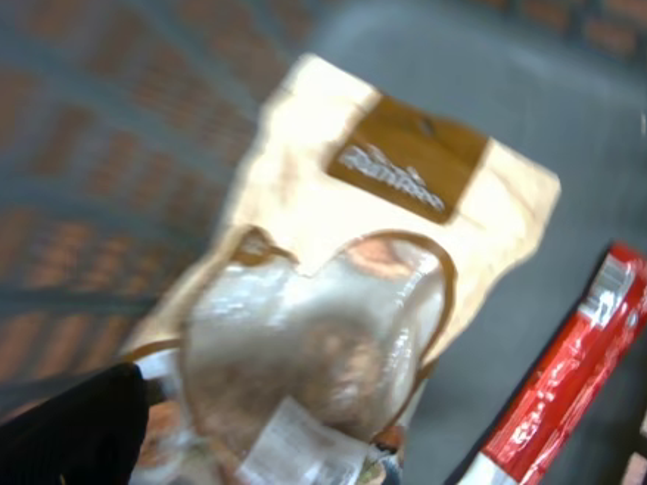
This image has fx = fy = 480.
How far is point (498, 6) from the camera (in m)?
0.255
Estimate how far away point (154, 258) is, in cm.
21.8
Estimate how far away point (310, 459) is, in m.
0.214
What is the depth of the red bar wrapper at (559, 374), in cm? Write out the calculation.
True span: about 3.1 cm
Opposite edges: (539, 361), (594, 397)
Apparent span = sqrt((594 - 539)^2 + (397 - 361)^2) = 66 px
Distance = focal length * true span / apparent span = 480 * 3.1 / 66 = 22.5 cm
